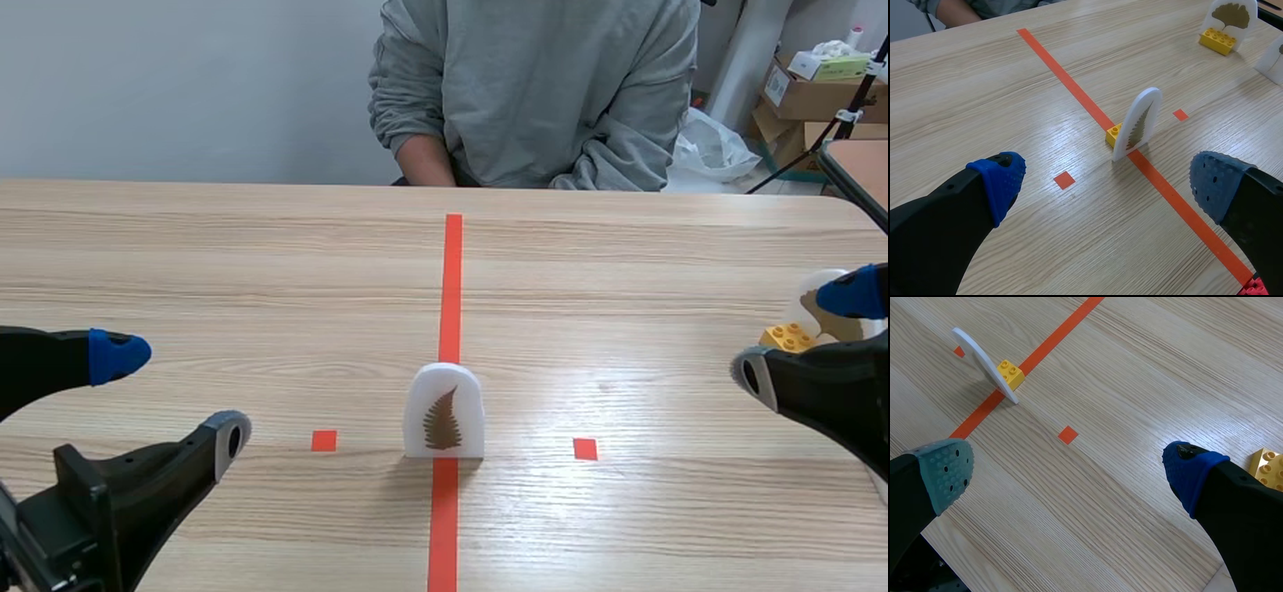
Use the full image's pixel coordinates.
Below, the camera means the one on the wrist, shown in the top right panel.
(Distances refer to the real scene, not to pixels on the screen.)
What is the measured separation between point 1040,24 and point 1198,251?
0.488 m

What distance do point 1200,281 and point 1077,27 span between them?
485 millimetres

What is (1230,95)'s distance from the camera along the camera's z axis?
422mm

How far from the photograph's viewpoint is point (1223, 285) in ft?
0.829

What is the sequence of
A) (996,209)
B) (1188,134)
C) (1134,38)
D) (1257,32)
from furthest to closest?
(1257,32) → (1134,38) → (1188,134) → (996,209)

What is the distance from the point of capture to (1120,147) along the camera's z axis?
30.1 centimetres

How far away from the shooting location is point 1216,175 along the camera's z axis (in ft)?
0.319

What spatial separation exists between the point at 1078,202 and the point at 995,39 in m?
0.356

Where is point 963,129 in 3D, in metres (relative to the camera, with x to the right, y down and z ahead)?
(-0.172, -0.032, 0.332)

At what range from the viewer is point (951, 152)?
0.311 metres

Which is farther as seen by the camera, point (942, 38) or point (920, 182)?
point (942, 38)

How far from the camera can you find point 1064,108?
368mm

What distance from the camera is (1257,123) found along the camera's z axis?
39.0cm

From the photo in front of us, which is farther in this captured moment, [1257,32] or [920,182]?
[1257,32]

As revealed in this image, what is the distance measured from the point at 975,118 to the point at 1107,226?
0.779ft

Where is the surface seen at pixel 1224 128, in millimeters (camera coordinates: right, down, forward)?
(214, -39, 377)

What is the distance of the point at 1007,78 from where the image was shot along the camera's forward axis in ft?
1.295
